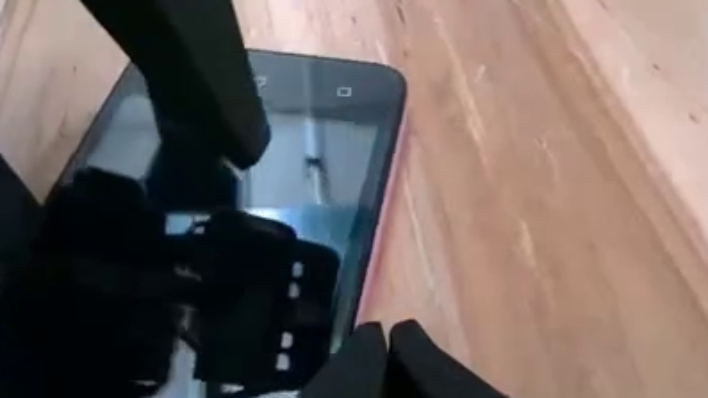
Do you think pixel 257,243 or pixel 355,370 is closer to the camera?
pixel 355,370
the depth at pixel 616,361?
around 8.9 cm
Which is the more faraway one, pixel 289,122 or pixel 288,323?
pixel 289,122
